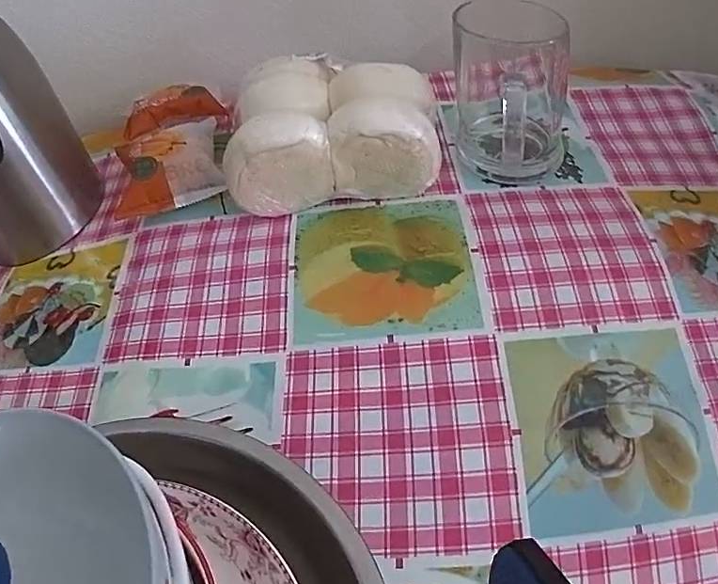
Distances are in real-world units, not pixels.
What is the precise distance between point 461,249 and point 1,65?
0.34 metres

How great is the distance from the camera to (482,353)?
32.0 cm

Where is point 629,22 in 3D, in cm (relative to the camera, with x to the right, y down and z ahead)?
(28.9, -28.2, 50.6)

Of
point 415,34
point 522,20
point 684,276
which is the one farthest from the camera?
point 415,34

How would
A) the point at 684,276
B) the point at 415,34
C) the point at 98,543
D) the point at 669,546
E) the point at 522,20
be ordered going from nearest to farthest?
the point at 98,543 → the point at 669,546 → the point at 684,276 → the point at 522,20 → the point at 415,34

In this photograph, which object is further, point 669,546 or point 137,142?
point 137,142

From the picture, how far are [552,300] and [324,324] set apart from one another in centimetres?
13.8

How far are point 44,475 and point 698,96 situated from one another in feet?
1.89

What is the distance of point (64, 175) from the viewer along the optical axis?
16.20 inches

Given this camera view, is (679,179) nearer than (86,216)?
Yes

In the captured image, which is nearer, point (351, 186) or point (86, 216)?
point (351, 186)

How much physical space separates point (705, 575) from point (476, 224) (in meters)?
0.25

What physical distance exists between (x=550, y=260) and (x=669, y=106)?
24.0 centimetres

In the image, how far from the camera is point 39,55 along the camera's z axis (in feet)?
1.60

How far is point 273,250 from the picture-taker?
0.38 metres

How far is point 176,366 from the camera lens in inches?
13.15

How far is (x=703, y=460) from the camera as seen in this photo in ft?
0.86

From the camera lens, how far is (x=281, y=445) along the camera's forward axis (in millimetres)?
294

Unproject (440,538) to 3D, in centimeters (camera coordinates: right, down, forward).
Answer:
(4.2, 11.4, 25.6)

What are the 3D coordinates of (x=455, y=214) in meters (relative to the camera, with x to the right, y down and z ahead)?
(0.066, -0.053, 0.389)

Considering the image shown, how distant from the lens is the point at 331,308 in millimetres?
348

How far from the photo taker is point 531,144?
1.251 feet

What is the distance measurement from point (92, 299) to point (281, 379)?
16.3 centimetres
